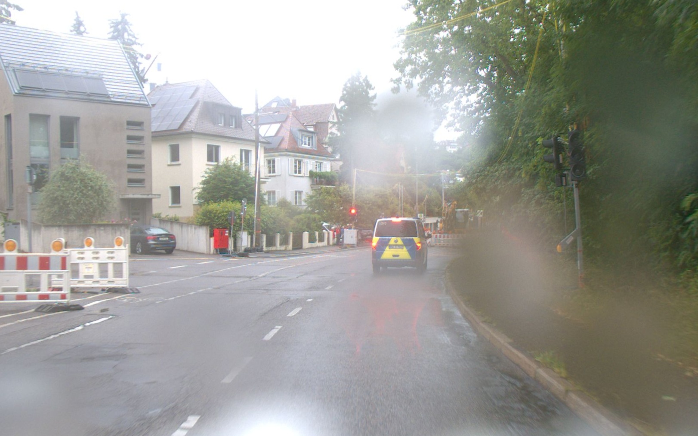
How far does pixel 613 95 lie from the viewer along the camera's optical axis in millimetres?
10914

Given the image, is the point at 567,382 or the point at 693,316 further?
the point at 693,316

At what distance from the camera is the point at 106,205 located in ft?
118

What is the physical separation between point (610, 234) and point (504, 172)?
5235 millimetres

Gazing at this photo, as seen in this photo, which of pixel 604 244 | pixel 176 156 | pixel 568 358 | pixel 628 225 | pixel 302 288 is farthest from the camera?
pixel 176 156

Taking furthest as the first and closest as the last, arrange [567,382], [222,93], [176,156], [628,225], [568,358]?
[222,93], [176,156], [628,225], [568,358], [567,382]

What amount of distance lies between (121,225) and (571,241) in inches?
926

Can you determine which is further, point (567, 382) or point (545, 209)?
point (545, 209)

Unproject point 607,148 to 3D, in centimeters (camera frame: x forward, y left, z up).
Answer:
(1289, -476, 122)

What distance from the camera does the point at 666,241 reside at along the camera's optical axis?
1171cm

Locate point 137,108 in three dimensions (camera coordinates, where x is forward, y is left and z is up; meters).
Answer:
(41.80, 12.73, 6.29)

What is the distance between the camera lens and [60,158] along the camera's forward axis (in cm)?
3880

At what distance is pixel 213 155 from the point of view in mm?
53124

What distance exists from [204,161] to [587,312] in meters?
44.0

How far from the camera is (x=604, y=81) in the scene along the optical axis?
10578 millimetres

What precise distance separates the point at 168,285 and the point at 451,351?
12.0m

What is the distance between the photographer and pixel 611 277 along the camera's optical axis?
12.1m

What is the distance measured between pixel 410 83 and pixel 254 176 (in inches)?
749

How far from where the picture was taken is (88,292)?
1669 centimetres

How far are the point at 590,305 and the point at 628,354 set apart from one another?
3.35 m

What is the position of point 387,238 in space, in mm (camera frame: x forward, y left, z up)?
(24637, -1371, -689)

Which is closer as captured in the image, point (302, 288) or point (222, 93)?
point (302, 288)

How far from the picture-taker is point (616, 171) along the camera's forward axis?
48.3 feet
